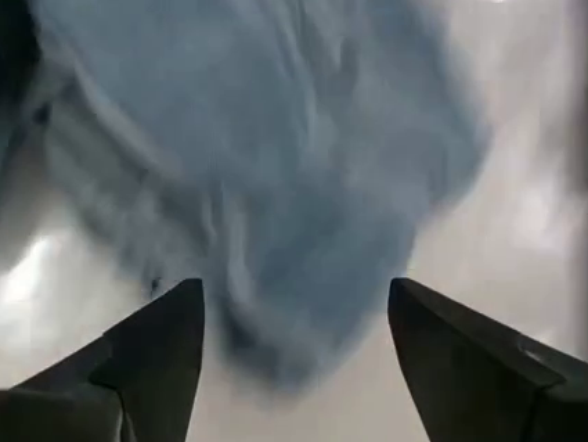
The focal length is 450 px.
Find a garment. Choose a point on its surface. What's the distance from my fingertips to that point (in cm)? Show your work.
Where the fingertips would meet: at (297, 302), depth ~ 11.0 cm
Garment: at (266, 219), depth ~ 26.7 cm
Forward = object depth - fingertip depth = 26.7 - 11.0 = 15.7 cm
Right of the fingertips ~ -0.4 cm
Down from the fingertips ~ -2.2 cm
Straight-line distance = sqrt(forward**2 + right**2 + down**2) = sqrt(15.7**2 + (-0.4)**2 + (-2.2)**2) = 15.9 cm
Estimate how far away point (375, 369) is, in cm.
27.4
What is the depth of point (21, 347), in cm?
23.1
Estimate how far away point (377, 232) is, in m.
0.29
